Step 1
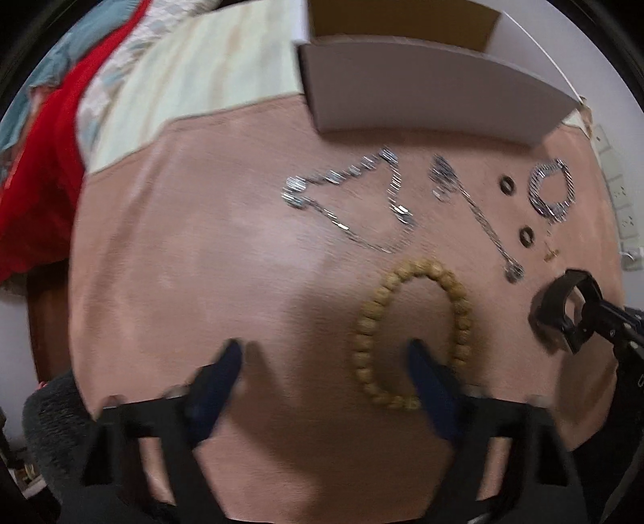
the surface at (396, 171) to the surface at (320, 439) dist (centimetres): 16.5
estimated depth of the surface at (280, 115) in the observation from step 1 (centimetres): 14.2
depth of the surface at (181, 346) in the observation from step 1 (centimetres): 13.3
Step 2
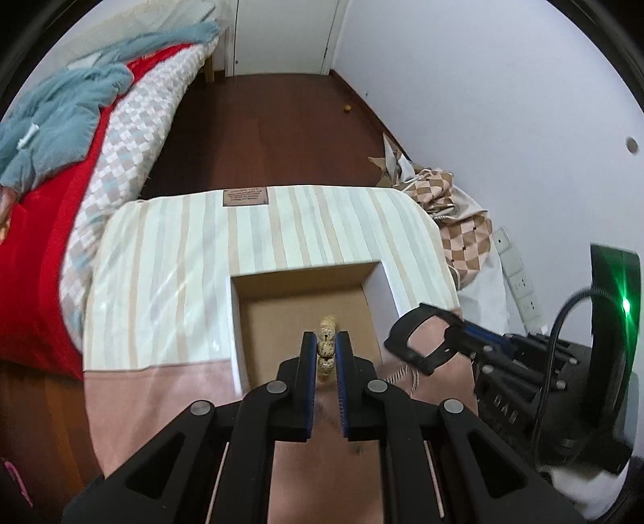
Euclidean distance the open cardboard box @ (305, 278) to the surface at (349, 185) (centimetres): 93.3
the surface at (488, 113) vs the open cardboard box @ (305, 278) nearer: open cardboard box @ (305, 278)
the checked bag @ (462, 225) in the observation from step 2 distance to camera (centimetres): 74.4
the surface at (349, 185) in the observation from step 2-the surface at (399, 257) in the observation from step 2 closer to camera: surface at (399, 257) in the observation from step 2
